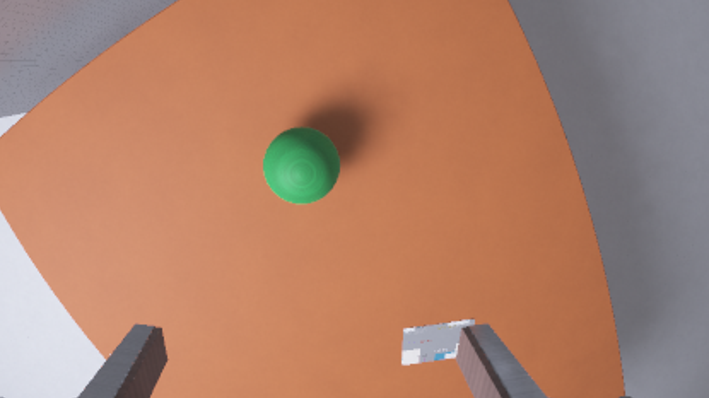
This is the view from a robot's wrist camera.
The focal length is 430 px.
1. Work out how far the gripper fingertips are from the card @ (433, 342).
41.1 centimeters
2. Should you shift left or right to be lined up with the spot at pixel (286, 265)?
Left
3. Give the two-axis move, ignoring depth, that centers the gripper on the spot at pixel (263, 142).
4.5 centimeters left and 0.5 centimeters up
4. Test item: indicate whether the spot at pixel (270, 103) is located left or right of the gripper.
Left
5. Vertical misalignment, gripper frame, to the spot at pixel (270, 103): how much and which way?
4.1 centimeters up
